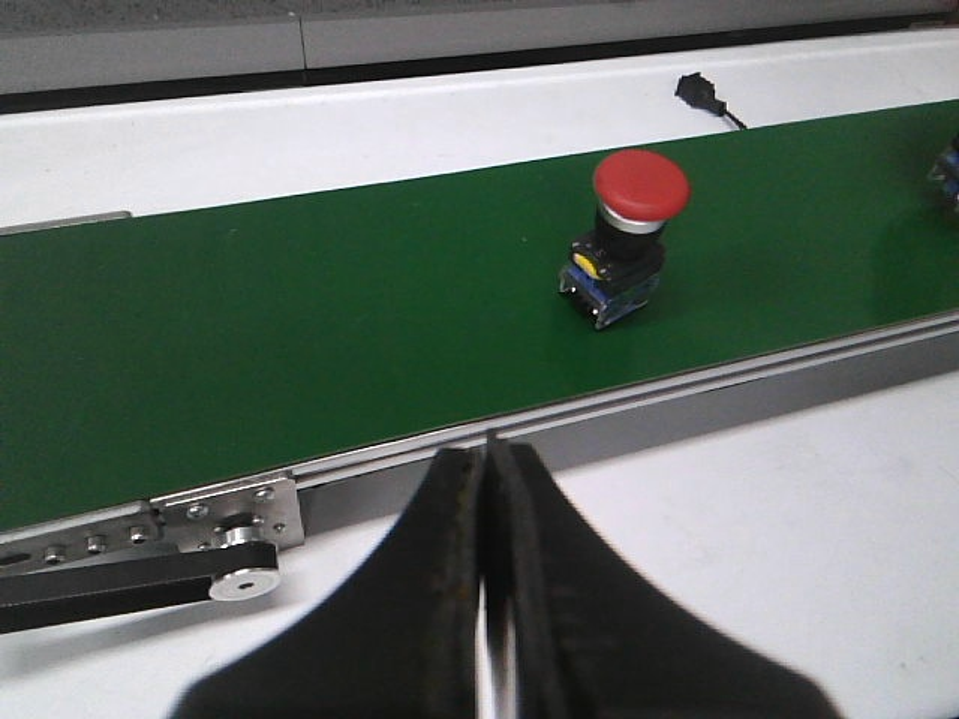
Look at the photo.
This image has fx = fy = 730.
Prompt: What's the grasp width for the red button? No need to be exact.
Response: 4 centimeters.

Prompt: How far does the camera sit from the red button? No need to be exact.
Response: 28 centimeters.

